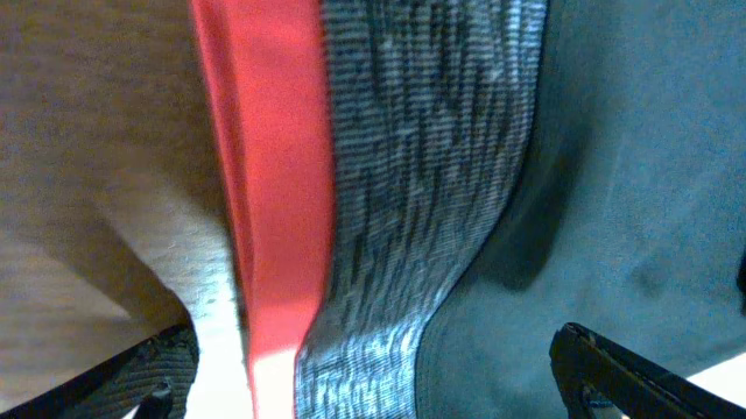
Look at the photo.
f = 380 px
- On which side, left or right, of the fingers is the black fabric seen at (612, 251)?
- In the photo, the black fabric seen at (612, 251) is found to the right of the gripper.
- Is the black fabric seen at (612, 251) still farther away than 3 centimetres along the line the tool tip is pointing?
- yes
